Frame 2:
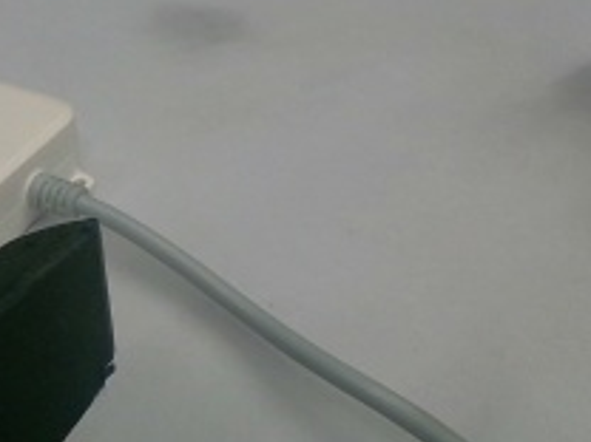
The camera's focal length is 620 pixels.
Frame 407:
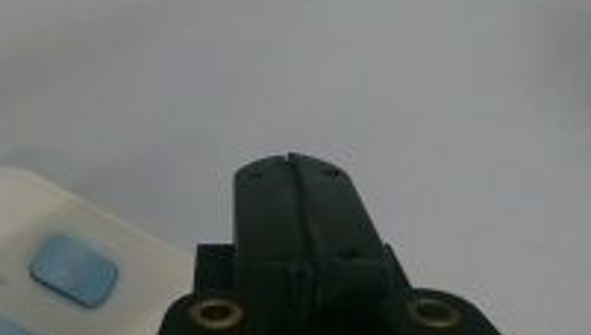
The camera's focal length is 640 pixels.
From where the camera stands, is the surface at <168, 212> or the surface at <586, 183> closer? It looks like the surface at <168, 212> is nearer.
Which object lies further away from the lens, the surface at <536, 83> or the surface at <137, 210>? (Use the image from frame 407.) It's the surface at <536, 83>.
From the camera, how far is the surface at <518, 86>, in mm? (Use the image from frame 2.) It's roughly 368 mm from the lens.
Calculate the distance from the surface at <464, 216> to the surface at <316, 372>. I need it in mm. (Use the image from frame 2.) Looks like 116 mm.
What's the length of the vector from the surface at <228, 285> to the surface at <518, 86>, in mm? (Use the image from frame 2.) ~255 mm
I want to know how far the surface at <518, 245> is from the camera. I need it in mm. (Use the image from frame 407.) Depth: 202 mm.
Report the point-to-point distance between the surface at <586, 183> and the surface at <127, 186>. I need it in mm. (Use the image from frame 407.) I get 147 mm.
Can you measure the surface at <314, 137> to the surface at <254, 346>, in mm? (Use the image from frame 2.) Estimated: 125 mm.
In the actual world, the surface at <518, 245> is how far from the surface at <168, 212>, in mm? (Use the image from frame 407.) About 106 mm.
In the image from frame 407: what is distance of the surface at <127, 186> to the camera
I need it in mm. Roughly 176 mm from the viewpoint.
